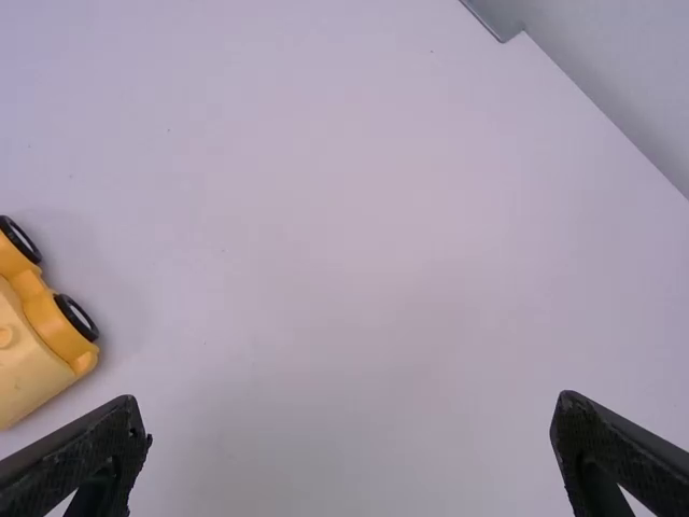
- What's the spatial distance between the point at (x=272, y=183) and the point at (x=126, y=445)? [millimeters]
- Close to 188 mm.
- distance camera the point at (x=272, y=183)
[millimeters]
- About 256 mm.
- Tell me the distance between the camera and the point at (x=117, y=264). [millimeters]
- Close to 222 mm.
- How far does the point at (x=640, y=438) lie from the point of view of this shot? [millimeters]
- Somewhere near 69 mm.
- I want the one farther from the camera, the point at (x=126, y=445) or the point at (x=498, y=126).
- I think the point at (x=498, y=126).
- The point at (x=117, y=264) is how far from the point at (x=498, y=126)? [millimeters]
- My estimate is 271 mm.
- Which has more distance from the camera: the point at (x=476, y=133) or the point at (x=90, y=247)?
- The point at (x=476, y=133) is farther.
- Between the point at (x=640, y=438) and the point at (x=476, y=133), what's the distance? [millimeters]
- They're about 270 mm apart.
